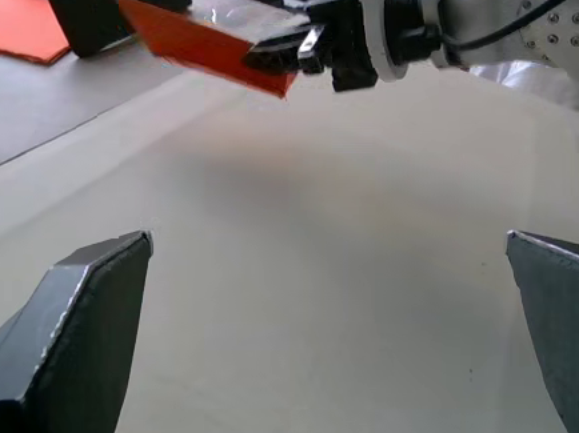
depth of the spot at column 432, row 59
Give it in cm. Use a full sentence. The spot at column 432, row 59 is at a depth of 31.8 cm.
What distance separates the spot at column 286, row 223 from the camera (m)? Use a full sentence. The spot at column 286, row 223 has a depth from the camera of 0.344 m.
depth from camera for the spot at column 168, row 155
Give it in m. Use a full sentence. The z-distance from the camera to the spot at column 168, row 155 is 0.383 m.
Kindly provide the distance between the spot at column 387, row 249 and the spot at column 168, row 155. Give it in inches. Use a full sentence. The distance separating the spot at column 387, row 249 and the spot at column 168, row 155 is roughly 6.7 in.
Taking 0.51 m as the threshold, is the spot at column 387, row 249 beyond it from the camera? No.
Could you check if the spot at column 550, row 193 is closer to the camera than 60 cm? Yes.
